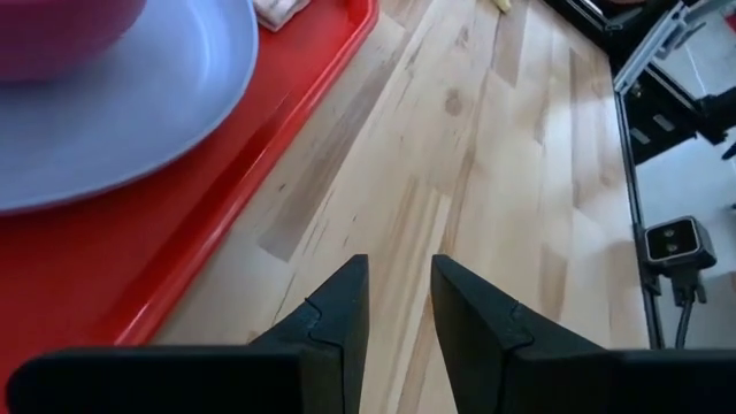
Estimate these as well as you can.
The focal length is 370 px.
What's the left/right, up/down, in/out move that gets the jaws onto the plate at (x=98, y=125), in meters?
I'd say 0.148 metres left, 0.032 metres up and 0.092 metres forward.
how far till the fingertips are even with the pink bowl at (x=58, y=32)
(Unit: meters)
About 0.047 metres.
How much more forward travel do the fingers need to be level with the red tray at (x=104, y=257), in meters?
Close to 0.052 metres.
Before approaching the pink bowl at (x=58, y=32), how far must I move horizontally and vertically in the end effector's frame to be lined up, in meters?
Aligning the claw with the pink bowl at (x=58, y=32) in the tool frame takes 0.121 metres left and 0.070 metres up.
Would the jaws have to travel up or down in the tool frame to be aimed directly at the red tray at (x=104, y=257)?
To aim directly at the red tray at (x=104, y=257), the end effector must shift, in its own frame, down.
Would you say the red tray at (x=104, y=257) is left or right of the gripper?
Should be left.
